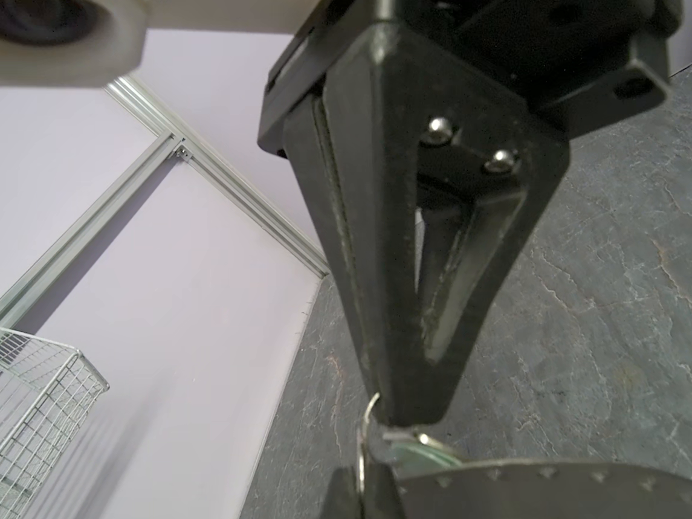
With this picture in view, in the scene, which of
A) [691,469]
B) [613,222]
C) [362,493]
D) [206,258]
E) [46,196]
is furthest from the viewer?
[206,258]

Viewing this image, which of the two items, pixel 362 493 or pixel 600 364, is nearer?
pixel 362 493

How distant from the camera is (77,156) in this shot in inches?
25.01

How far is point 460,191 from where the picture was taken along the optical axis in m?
0.116

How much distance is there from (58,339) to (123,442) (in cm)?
15.4

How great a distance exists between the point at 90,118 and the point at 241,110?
0.788ft

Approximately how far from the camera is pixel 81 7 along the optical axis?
0.067 meters

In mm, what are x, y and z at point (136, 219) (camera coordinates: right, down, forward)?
(-343, -61, 675)

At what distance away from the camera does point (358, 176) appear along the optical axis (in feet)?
0.285

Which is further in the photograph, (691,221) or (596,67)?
(691,221)

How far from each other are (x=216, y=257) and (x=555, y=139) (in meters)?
0.715

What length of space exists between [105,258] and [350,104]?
2.124ft

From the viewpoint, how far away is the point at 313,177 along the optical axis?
10.4 centimetres

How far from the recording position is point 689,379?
0.933 ft

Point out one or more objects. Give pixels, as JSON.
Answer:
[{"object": "keyring", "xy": [582, 494]}]

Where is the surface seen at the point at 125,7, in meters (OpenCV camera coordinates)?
(-0.036, -0.038, 0.067)

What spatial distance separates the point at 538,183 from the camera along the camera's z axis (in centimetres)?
10.5

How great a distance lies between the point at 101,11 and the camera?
0.068 m
